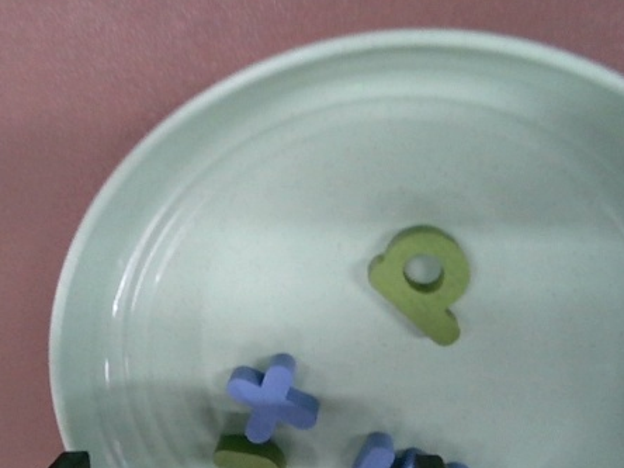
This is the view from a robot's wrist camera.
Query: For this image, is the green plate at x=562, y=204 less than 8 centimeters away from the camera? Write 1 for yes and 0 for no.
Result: 0
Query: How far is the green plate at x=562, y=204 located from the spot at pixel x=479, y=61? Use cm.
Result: 5.0 centimeters.
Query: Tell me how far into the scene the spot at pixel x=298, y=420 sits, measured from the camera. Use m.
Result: 0.168 meters.
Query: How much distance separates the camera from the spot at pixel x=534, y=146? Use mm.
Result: 147 millimeters.
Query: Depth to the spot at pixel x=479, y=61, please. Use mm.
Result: 128 millimeters.
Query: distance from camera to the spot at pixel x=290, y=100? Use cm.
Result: 14.2 centimeters.
